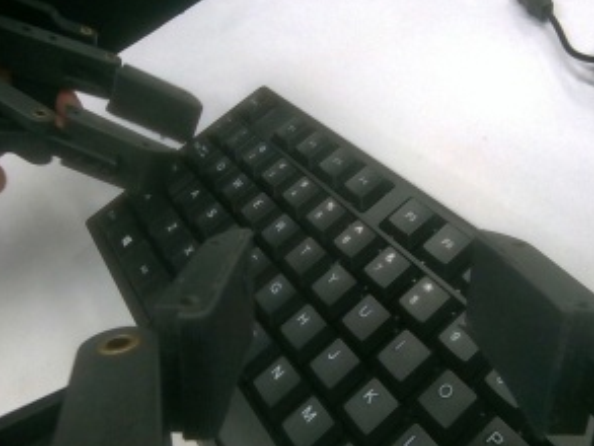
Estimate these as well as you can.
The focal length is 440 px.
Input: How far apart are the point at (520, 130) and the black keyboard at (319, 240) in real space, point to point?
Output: 11.5 centimetres
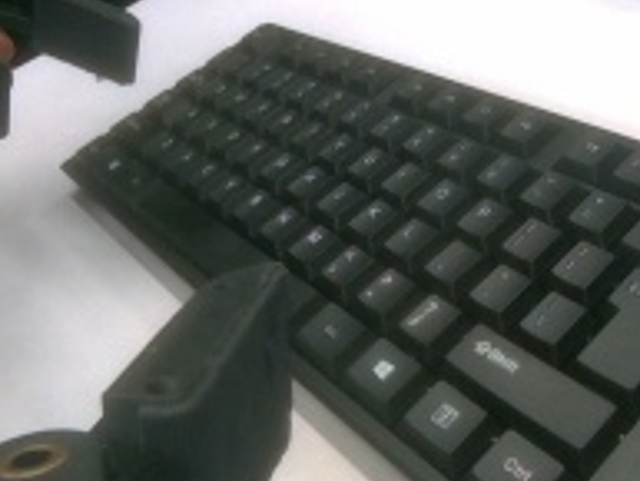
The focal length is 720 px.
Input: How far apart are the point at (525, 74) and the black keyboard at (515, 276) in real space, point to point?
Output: 14.3 centimetres
